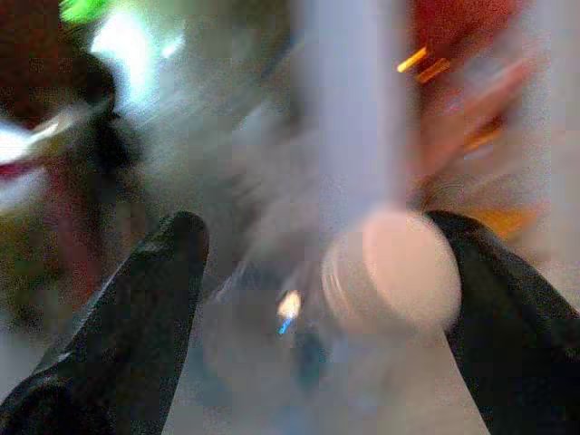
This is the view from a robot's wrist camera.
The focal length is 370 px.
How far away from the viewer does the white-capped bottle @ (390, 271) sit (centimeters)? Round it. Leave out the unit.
7
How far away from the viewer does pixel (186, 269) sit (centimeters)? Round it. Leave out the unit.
8
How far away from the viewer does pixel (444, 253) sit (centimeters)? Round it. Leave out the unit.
8
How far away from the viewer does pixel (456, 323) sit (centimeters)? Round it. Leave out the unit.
8
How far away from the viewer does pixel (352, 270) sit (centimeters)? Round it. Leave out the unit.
7
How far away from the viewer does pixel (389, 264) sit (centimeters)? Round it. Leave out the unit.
7
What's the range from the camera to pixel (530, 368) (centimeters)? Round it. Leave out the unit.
6
